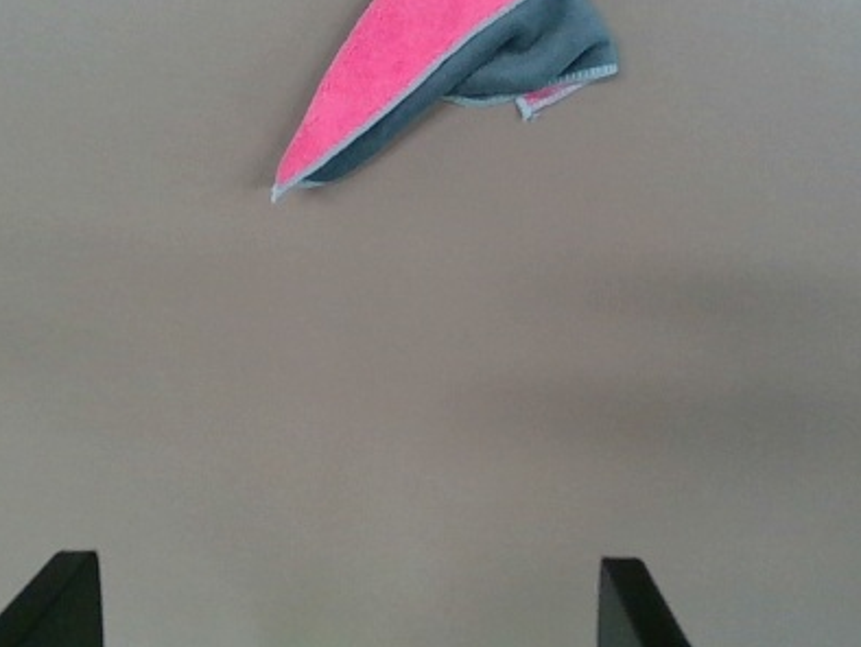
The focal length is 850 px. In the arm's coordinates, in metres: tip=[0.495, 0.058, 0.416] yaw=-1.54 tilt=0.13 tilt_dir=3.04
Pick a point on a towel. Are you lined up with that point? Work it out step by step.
Towel: at (479, 22)
Spot straight below the gripper: (401, 203)
Offset right in the picture ≈ 0.050 m
Offset up in the picture ≈ 0.117 m
Picture right, in the arm's axes = (cos(yaw), sin(yaw)) = (cos(-1.54), sin(-1.54)) = (0.031, -1.000)
Picture up, in the arm's axes = (-sin(yaw), cos(yaw)) = (1.000, 0.031)
Move = offset right × picture right + offset up × picture up = 0.050 × (0.031, -1.000) + 0.117 × (1.000, 0.031) = (0.119, -0.046) m
New position = tip + move = (0.495, 0.058) + (0.119, -0.046) = (0.614, 0.012) m
Distance to move = √(0.119² + (-0.046)²) = 0.128 m
Lined up (within 0.02 m)? 0.128 ≥ 0.02, so no
